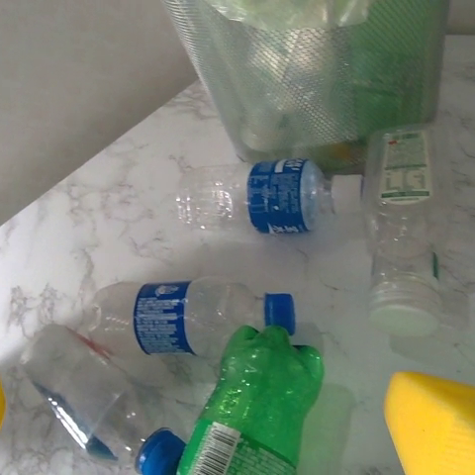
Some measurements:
1. which direction does the bin at pixel (321, 69) need to go to line up with the gripper, right or left as seen in the picture?
left
2. Determine whether a 10cm forward translation of the gripper moves the fingertips beyond the point level with the bin at pixel (321, 69). Reply YES or NO.
NO
3. Seen in this image, does the green bottle at pixel (256, 406) lie left or right of the gripper?
right
4. in the photo, does the green bottle at pixel (256, 406) have to go down or up to get to the bin at pixel (321, 69)?
up
